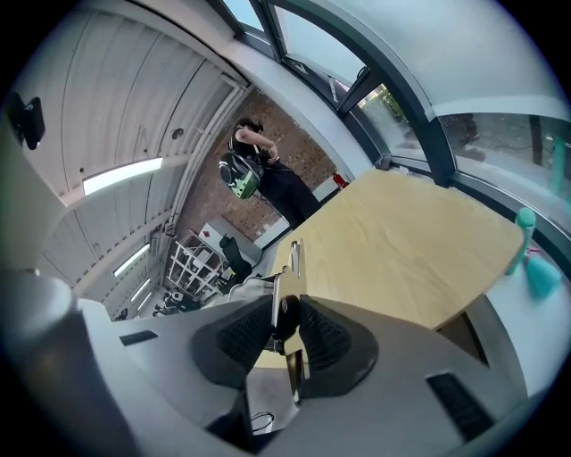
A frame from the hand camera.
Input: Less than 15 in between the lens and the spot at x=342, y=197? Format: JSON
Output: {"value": false}
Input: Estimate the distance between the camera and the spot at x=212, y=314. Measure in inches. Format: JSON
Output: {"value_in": 2.8}
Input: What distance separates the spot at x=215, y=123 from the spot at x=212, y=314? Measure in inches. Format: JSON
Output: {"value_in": 112.6}
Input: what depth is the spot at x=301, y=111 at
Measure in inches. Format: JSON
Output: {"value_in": 44.4}
